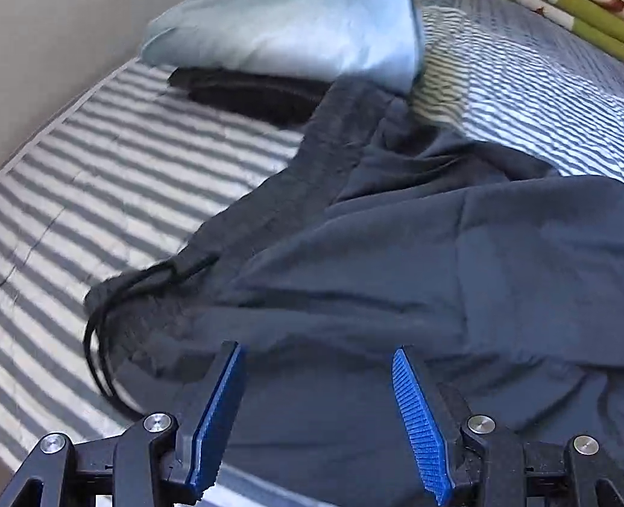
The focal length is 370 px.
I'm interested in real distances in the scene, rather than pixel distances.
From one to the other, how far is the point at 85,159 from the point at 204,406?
30.3cm

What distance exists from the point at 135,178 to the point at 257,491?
0.814ft

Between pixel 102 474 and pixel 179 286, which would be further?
pixel 179 286

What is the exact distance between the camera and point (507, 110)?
480 millimetres

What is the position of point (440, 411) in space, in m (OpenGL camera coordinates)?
(0.030, -0.037, -0.079)

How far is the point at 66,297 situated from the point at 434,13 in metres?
0.875

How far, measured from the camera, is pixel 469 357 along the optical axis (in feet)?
0.684

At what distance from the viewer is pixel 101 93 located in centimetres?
35.2

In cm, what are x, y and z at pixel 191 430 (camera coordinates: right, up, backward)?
(-2.6, -3.8, -7.2)

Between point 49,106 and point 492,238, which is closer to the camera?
point 492,238

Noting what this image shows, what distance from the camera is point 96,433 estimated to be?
17.2 cm

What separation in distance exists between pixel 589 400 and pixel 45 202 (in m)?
0.450

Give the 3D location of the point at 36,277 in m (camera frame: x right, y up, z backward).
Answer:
(-0.202, -0.017, -0.221)

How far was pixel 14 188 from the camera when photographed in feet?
0.870

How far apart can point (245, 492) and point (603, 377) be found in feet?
0.836

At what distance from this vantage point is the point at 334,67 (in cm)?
30.1

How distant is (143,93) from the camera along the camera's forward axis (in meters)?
0.354

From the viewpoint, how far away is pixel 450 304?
0.223 metres

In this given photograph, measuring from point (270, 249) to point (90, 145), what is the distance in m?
0.221

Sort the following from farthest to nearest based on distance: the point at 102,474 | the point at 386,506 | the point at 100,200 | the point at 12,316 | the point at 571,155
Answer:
the point at 571,155
the point at 100,200
the point at 12,316
the point at 386,506
the point at 102,474

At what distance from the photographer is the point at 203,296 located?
0.215m

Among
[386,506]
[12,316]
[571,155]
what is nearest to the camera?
[386,506]

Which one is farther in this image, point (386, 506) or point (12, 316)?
point (12, 316)
